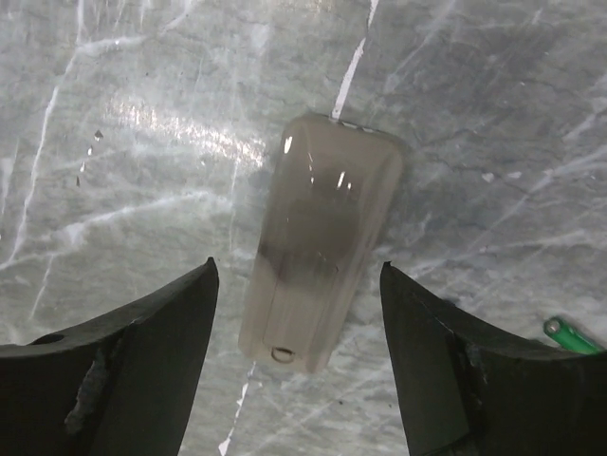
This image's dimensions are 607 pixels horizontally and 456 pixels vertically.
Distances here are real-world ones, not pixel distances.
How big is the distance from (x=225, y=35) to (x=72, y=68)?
70 mm

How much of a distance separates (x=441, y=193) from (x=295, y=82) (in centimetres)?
7.8

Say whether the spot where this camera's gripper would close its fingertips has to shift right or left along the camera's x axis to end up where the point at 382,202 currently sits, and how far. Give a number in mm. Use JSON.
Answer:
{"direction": "right", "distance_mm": 35}

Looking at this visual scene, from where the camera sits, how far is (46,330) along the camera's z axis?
23.5cm

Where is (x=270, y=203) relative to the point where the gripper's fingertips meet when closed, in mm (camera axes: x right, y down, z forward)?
(-12, -28, 10)

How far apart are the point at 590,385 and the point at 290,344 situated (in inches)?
6.19

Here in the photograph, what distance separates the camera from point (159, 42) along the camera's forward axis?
0.486 ft

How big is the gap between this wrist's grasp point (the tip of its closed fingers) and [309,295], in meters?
0.026

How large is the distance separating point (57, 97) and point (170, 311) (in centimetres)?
12.6

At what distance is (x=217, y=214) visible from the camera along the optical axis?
18.1 centimetres

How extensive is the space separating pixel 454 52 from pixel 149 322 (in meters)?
0.136

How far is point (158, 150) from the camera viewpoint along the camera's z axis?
0.170 metres

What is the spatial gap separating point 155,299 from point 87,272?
133 millimetres

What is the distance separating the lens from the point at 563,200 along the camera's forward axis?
158 millimetres

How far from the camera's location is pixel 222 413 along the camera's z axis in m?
0.253

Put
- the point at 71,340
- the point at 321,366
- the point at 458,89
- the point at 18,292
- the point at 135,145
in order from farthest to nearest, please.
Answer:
the point at 18,292, the point at 321,366, the point at 135,145, the point at 458,89, the point at 71,340

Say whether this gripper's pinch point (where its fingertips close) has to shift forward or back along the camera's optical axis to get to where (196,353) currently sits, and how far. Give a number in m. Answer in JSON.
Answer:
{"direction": "back", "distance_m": 0.027}

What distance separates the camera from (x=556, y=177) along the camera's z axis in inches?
6.06

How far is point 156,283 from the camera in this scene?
8.12 inches

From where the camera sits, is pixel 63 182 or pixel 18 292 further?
pixel 18 292

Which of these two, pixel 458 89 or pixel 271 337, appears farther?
pixel 271 337

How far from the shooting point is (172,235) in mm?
190

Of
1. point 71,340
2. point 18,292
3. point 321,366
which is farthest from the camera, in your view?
point 18,292

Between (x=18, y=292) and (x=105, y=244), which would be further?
(x=18, y=292)

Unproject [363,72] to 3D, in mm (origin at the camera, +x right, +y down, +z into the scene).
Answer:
(21, -60, 145)

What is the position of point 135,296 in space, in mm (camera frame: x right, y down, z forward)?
(-101, 41, 213)

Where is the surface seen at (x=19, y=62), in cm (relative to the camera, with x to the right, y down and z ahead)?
(-12.5, -7.0, 15.9)
